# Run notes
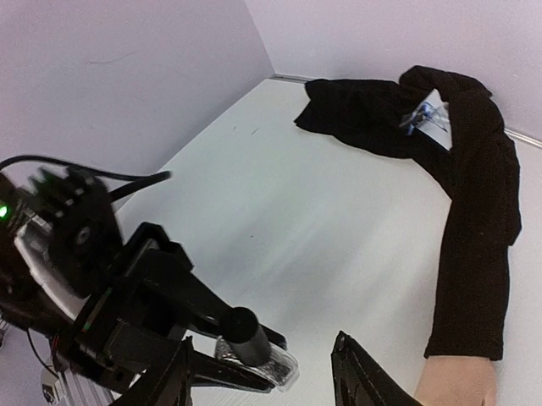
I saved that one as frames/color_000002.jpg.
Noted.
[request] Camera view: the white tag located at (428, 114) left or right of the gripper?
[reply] right
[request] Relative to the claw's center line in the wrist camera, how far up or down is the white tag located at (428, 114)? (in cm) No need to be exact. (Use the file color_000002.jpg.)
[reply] up by 4
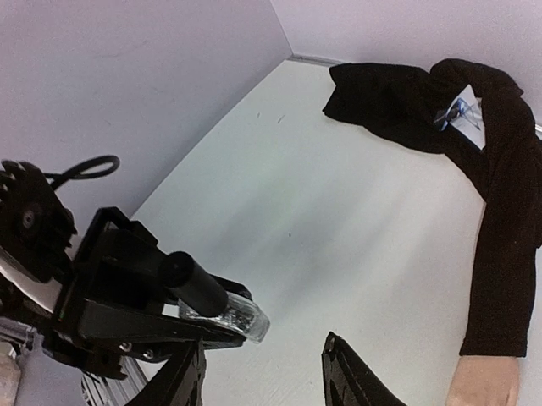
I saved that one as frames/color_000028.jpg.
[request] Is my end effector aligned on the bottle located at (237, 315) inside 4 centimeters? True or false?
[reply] True
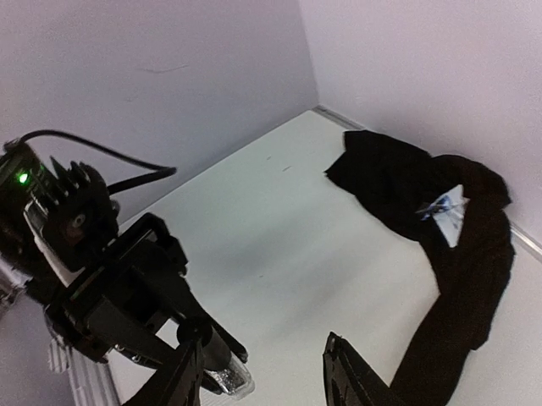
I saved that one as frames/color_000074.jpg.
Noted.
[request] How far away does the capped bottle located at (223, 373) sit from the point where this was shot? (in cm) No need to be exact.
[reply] 12
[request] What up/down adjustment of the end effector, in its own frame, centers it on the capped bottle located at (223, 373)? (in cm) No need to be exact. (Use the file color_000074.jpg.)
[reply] down by 4
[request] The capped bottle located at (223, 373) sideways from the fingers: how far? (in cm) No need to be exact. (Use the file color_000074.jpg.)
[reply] left by 2
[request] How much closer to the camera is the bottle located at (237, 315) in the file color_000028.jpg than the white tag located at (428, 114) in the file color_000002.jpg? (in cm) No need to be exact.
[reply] 25
